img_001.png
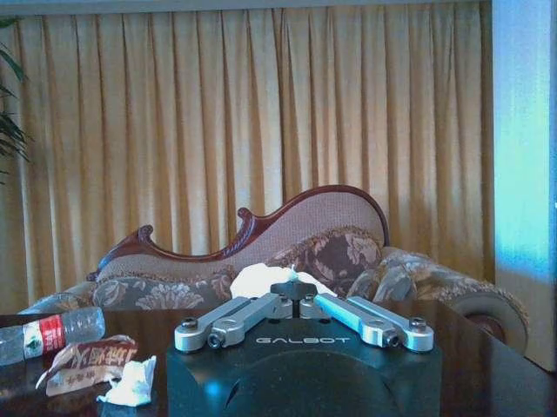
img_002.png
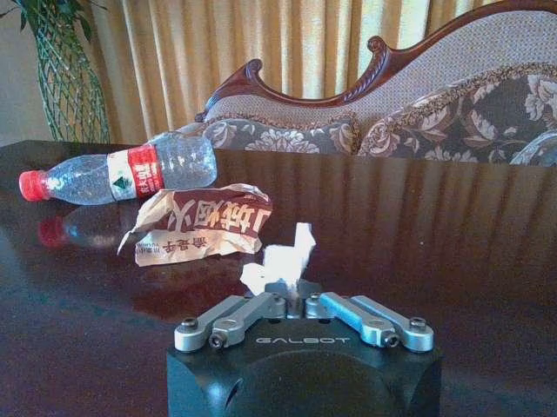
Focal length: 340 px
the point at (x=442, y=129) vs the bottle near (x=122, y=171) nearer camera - The bottle near (x=122, y=171)
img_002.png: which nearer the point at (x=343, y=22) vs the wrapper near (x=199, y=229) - The wrapper near (x=199, y=229)
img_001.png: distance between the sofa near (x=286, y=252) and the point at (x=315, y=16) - 6 feet
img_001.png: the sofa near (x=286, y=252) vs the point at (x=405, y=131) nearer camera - The sofa near (x=286, y=252)
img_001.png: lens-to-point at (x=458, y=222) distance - 8 feet
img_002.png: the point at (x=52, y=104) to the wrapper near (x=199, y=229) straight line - 7 feet
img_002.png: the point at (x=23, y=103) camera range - 8 feet
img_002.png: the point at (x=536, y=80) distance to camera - 4 feet
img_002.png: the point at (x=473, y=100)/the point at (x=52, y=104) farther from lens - The point at (x=52, y=104)
